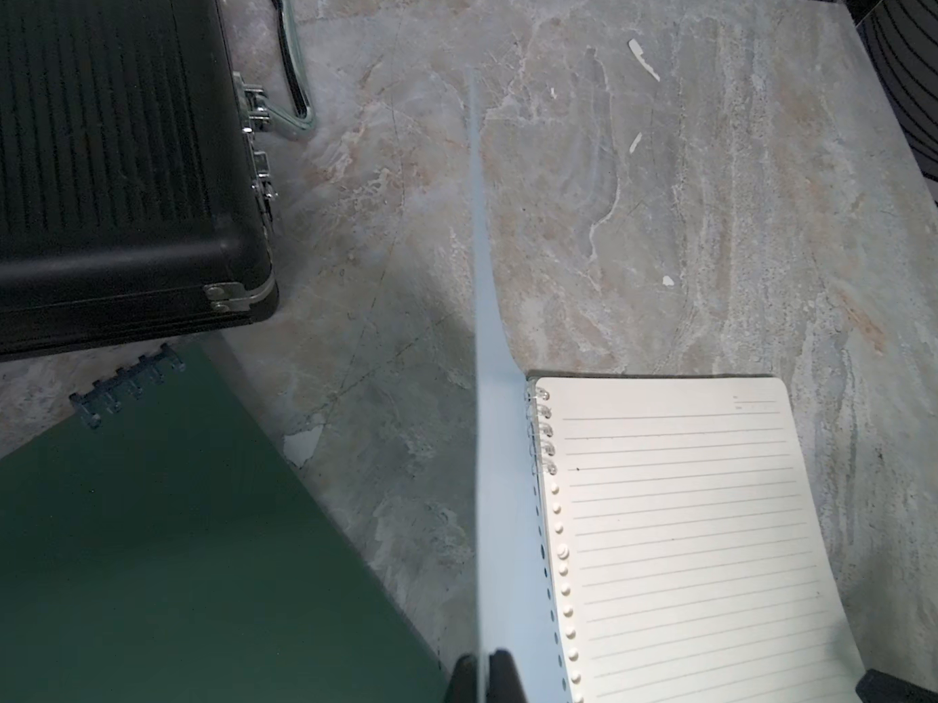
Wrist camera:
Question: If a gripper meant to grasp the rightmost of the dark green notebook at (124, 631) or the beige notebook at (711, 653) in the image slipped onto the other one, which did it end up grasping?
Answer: The dark green notebook.

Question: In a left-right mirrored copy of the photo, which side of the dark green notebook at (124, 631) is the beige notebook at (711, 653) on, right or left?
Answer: Left.

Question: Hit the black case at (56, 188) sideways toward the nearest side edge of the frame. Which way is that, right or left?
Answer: Left.

